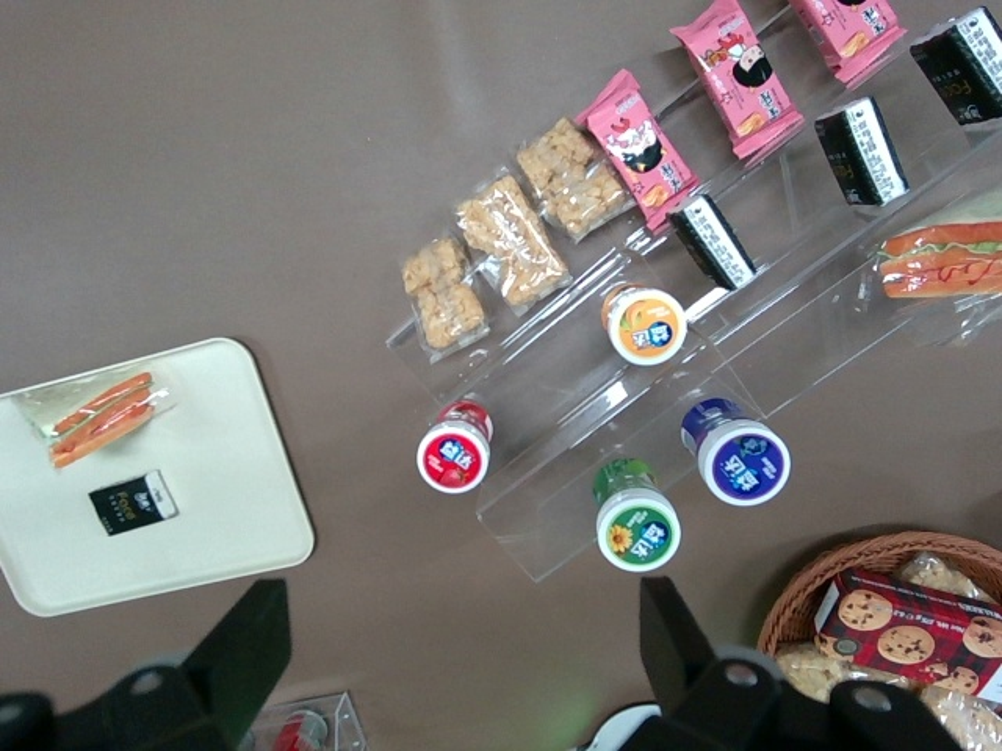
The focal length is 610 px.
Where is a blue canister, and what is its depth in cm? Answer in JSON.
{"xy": [742, 457], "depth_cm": 38.7}
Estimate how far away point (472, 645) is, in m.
0.693
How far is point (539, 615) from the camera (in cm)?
67.9
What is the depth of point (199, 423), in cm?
65.3
